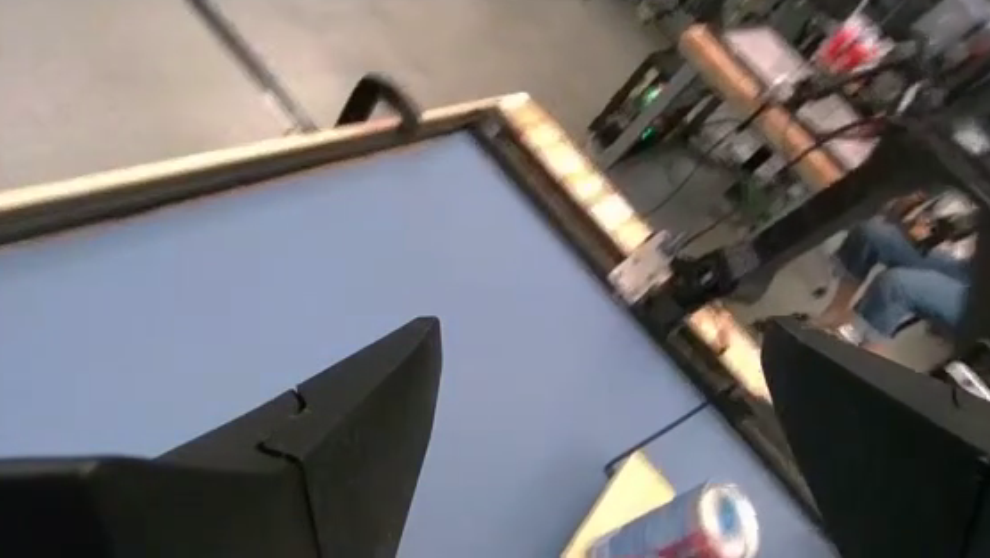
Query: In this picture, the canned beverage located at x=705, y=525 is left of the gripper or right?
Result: Right
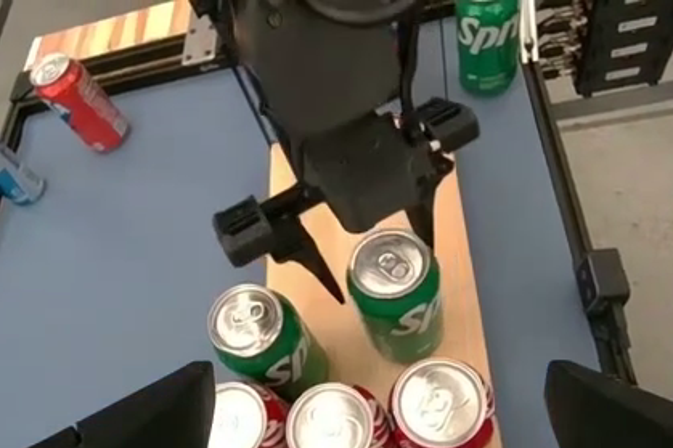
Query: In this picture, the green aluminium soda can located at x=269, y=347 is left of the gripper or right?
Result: Left
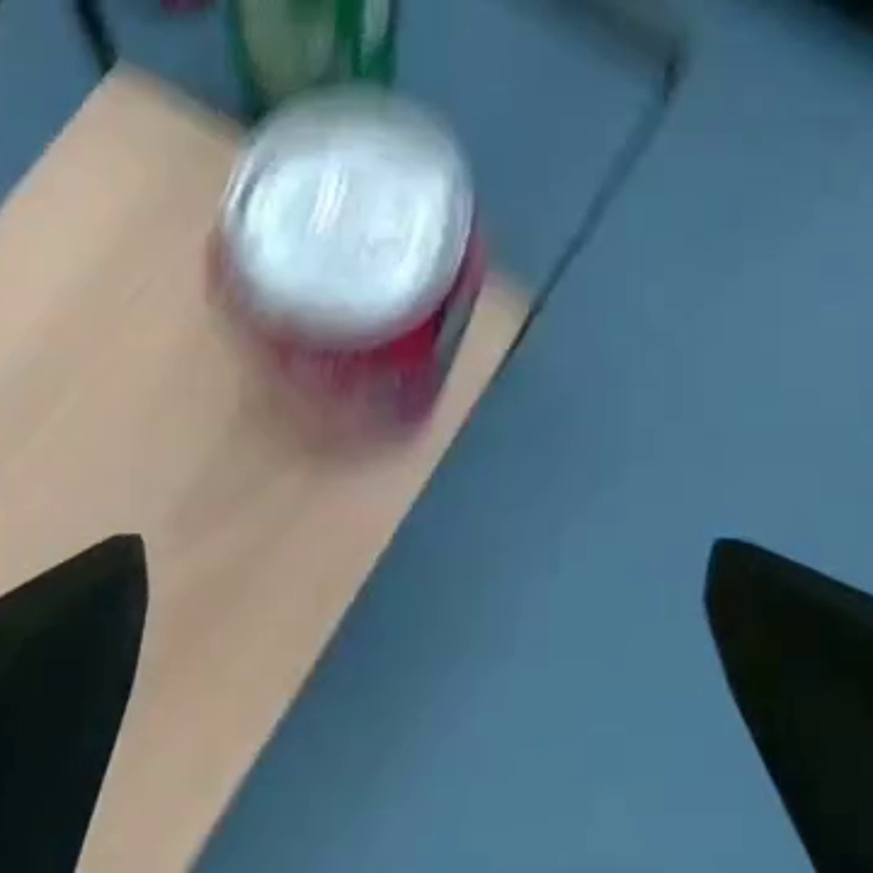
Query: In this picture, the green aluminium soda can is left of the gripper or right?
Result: Left
